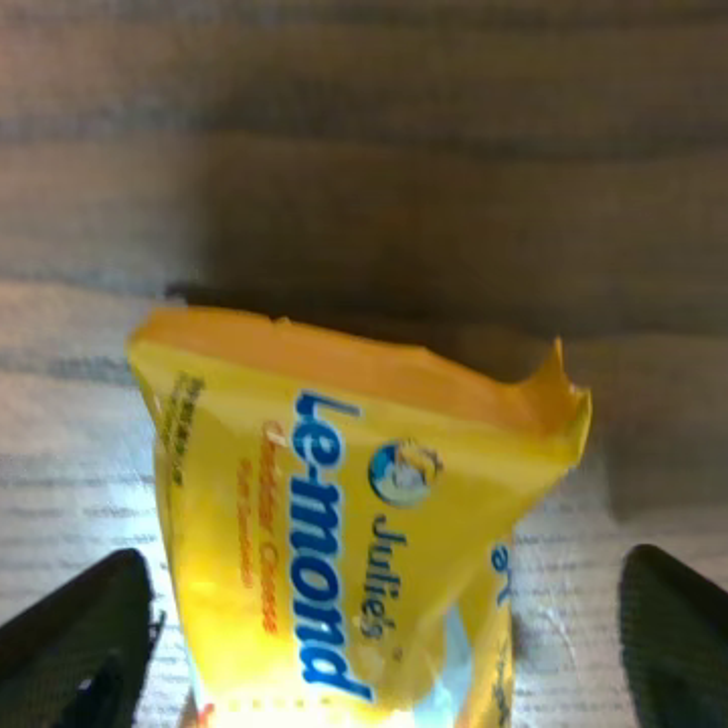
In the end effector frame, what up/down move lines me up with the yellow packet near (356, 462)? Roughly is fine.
I'd say 1 inch up.
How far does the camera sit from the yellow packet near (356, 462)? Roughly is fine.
The camera is 3 inches from the yellow packet near (356, 462).
